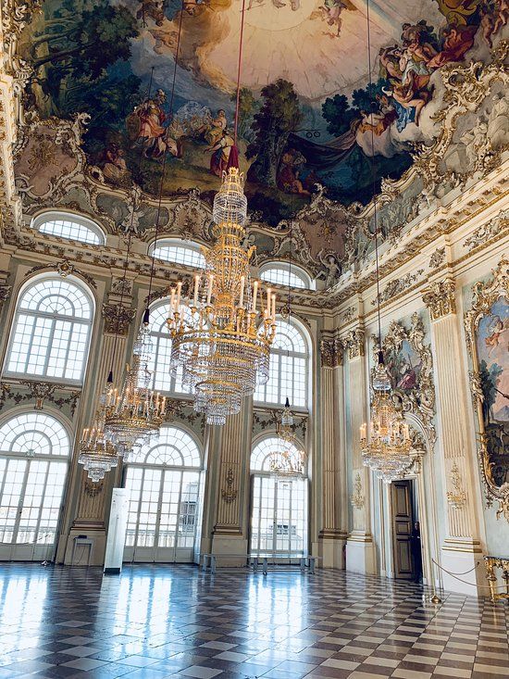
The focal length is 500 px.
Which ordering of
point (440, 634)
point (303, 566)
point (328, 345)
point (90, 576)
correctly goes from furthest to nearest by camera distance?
point (328, 345) → point (303, 566) → point (90, 576) → point (440, 634)

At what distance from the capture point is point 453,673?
15.4 ft

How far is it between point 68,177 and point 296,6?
323 inches

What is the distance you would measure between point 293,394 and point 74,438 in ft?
22.7

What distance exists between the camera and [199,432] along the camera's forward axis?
15.2 m

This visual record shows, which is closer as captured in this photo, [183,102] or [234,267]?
[234,267]

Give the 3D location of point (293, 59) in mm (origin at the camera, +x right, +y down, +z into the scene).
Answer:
(1174, -8342, 15023)

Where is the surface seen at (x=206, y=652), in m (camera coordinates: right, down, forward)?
(-0.48, 3.17, 5.09)

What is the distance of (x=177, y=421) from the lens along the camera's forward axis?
1497 cm

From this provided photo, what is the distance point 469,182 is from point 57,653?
12038mm

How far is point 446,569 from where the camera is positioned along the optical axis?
10.8m

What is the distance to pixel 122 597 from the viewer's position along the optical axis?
8.28 m

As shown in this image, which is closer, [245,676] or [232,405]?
[245,676]

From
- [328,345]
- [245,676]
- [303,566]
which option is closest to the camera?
[245,676]

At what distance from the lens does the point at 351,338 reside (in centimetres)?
1612

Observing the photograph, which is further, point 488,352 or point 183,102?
point 183,102

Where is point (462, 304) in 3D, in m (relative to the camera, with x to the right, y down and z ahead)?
(4.93, -0.83, 11.95)

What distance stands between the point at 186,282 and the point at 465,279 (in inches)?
328

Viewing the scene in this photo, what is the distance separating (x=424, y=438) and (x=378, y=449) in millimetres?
2762

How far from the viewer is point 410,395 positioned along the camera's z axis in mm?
13109

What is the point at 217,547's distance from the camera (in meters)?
13.9

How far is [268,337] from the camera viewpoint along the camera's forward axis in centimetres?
653

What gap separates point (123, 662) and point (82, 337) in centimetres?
1134
